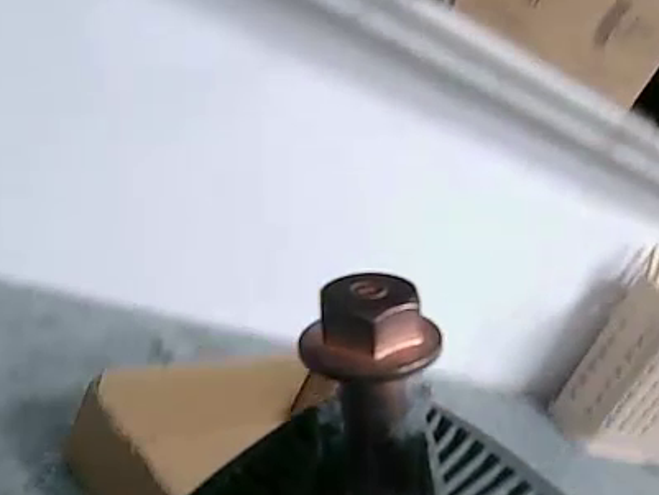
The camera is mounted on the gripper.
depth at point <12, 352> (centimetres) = 42.5
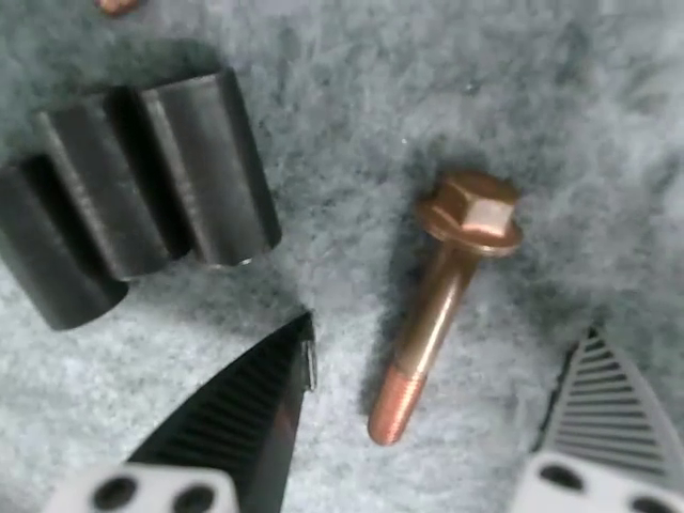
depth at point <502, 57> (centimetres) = 8.9
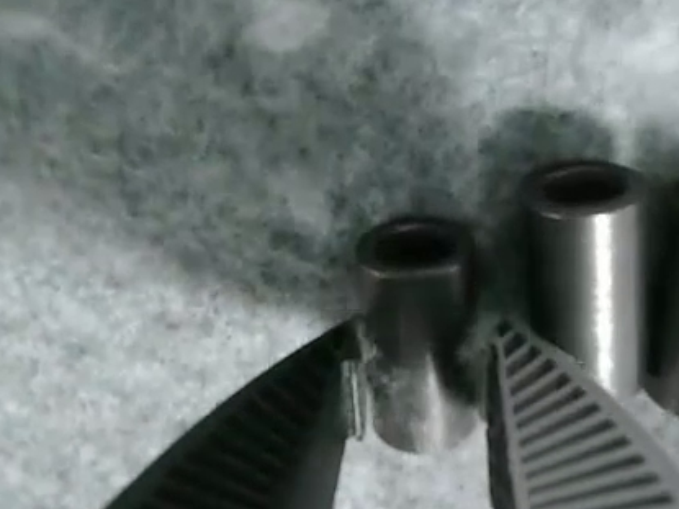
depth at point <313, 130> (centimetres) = 11.1
